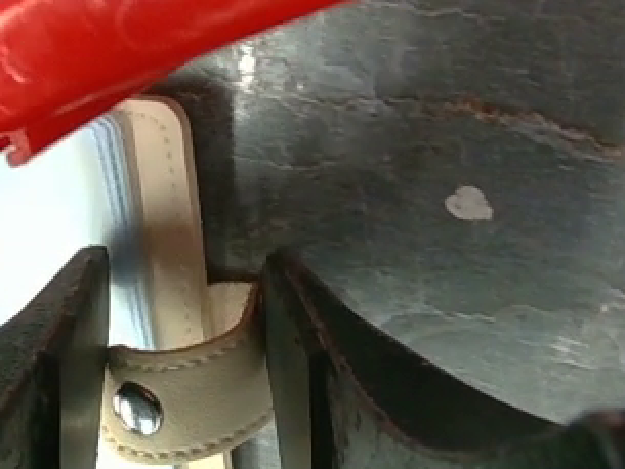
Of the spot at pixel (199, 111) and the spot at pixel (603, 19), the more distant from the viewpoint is the spot at pixel (199, 111).
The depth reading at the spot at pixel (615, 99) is 12.5 cm.
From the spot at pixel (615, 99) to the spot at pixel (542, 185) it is 1.7 cm.
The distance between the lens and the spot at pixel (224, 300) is 15.8 cm.
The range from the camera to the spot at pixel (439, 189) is 13.9 cm.
